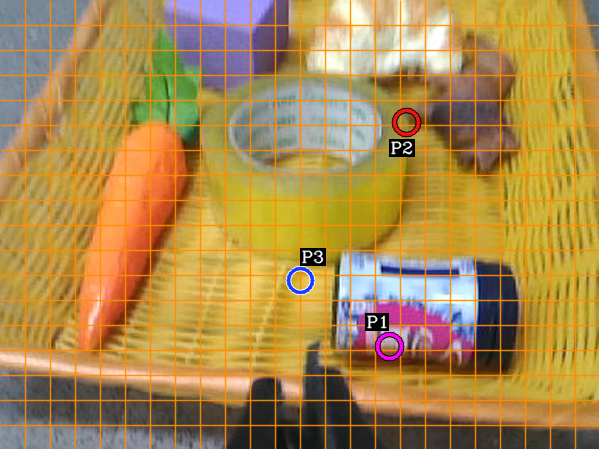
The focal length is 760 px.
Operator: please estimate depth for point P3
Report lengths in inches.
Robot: Approx. 15.6 inches
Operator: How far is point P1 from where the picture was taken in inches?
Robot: Approx. 13.1 inches
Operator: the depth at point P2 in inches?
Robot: Approx. 15.9 inches
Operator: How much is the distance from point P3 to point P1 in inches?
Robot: Approx. 3.1 inches
